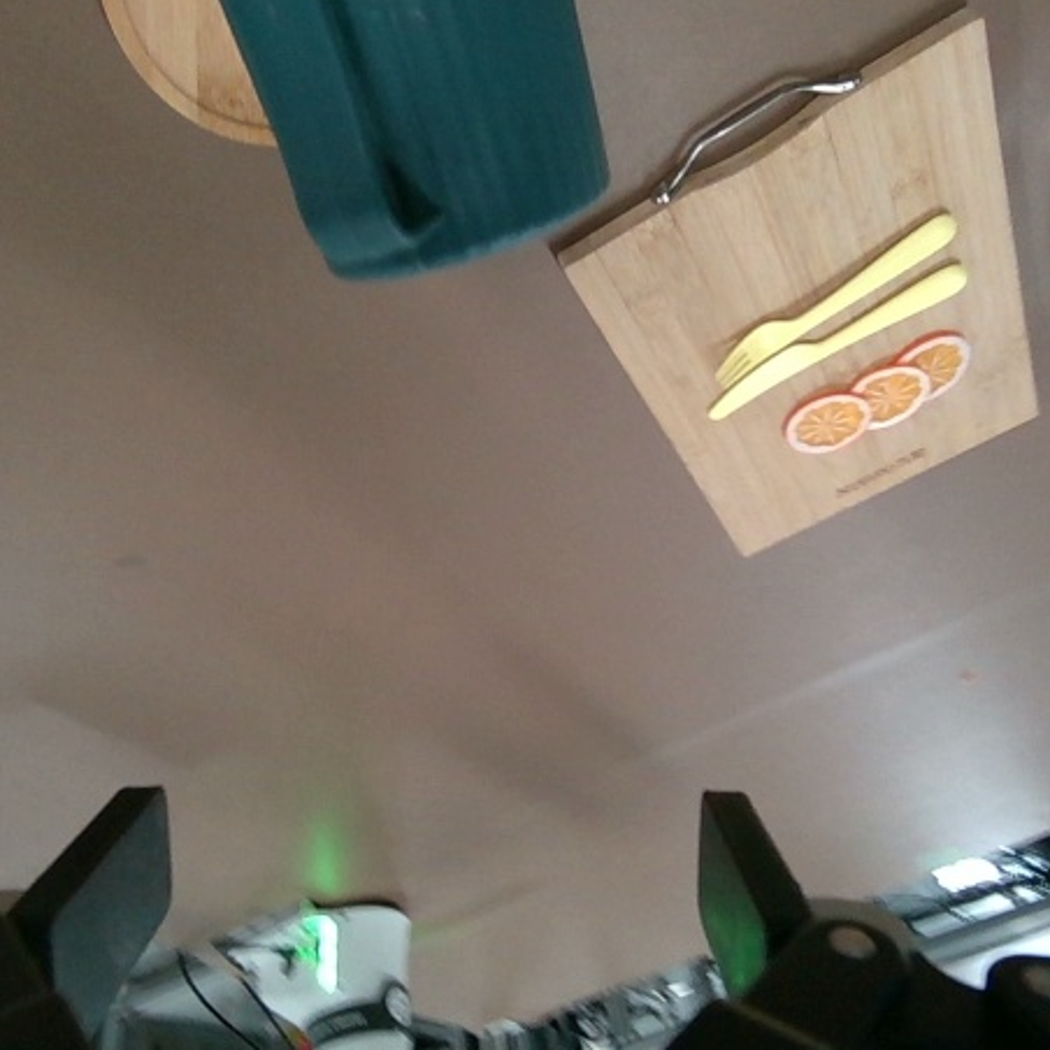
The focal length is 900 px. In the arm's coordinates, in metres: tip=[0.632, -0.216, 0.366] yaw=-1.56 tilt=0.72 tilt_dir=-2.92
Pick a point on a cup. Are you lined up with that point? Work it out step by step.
Cup: pixel (416, 87)
Going straight down, the gripper lands at: (316, 86)
Offset right in the image: about 0.020 m
Offset up in the image: about 0.092 m
Image right, in the arm's axes = (cos(yaw), sin(yaw)) = (cos(-1.56), sin(-1.56)) = (0.011, -1.000)
Image up, in the arm's axes = (-sin(yaw), cos(yaw)) = (1.000, 0.011)
Move = offset right * image right + offset up * image up = 0.020 * (0.011, -1.000) + 0.092 * (1.000, 0.011) = (0.092, -0.019) m
Target = tip + move = (0.632, -0.216) + (0.092, -0.019) = (0.724, -0.235) m
Distance to move = sqrt(0.092^2 + (-0.019)^2) = 0.094 m
Lined up (within 0.02 m)? 0.094 >= 0.02, so no
